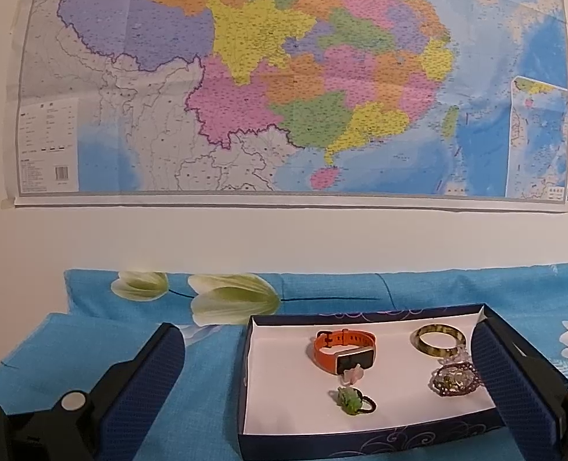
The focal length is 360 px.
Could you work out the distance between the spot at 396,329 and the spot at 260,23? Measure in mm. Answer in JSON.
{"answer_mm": 418}
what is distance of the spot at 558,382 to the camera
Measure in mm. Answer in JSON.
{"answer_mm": 60}
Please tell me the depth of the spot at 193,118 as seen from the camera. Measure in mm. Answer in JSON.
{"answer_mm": 439}
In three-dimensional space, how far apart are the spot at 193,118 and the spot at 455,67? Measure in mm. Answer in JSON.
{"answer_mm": 358}
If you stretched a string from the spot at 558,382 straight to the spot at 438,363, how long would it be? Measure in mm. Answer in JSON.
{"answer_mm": 315}
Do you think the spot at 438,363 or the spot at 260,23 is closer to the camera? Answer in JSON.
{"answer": "spot at 438,363"}
